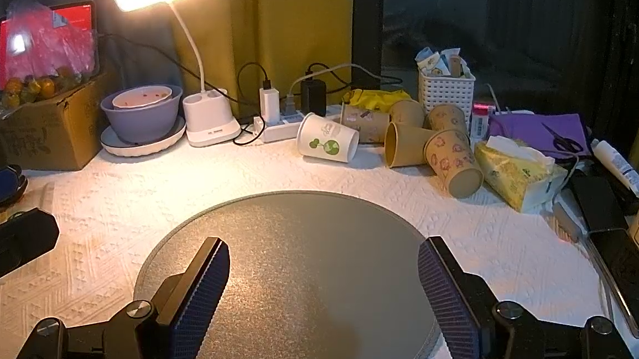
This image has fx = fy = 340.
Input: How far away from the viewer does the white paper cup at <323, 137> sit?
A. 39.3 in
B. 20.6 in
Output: B.
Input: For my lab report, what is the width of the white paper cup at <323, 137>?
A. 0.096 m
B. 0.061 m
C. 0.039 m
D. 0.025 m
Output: B.
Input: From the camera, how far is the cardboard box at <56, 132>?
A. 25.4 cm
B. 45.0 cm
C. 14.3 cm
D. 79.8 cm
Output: B.
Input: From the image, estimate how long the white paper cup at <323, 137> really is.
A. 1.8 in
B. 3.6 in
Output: B.
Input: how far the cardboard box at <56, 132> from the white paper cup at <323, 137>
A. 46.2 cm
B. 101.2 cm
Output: A.
